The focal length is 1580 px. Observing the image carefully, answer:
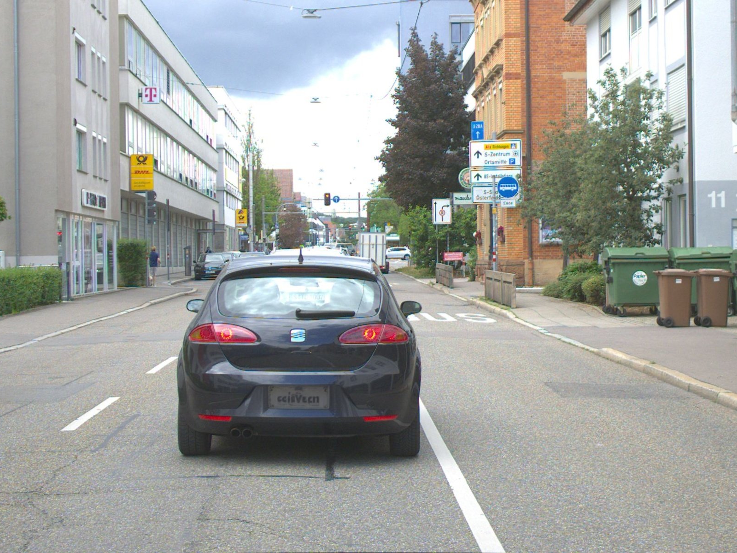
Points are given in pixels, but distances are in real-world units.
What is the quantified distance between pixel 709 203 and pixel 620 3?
12217 mm

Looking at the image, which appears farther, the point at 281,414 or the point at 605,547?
the point at 281,414

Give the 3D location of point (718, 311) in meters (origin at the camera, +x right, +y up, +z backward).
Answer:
(6.43, -0.64, -29.06)

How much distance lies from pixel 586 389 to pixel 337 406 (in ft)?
24.6

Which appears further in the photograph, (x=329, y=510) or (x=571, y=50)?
(x=571, y=50)

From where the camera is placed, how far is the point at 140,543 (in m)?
8.12

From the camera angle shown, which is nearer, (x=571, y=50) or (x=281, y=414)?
(x=281, y=414)

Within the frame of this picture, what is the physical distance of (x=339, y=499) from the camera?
31.4ft

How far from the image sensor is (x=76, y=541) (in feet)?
27.0

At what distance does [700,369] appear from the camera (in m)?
18.6

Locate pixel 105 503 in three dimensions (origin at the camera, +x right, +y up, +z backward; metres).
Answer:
(-1.58, -1.35, -9.45)

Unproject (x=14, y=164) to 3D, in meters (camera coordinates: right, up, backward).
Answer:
(-10.02, 3.14, -44.56)

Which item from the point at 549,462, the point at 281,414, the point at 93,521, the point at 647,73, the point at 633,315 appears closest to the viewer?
the point at 93,521

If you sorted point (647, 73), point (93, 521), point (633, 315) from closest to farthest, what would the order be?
point (93, 521), point (633, 315), point (647, 73)

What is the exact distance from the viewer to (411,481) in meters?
10.3

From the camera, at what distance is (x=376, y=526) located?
8.75 metres

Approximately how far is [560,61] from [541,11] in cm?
177

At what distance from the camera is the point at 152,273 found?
60.3 metres

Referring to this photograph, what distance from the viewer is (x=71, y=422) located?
555 inches

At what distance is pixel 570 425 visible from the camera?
13.8 m

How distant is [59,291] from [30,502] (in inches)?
1239

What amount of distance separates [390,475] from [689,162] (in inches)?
985

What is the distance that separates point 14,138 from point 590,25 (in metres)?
17.7
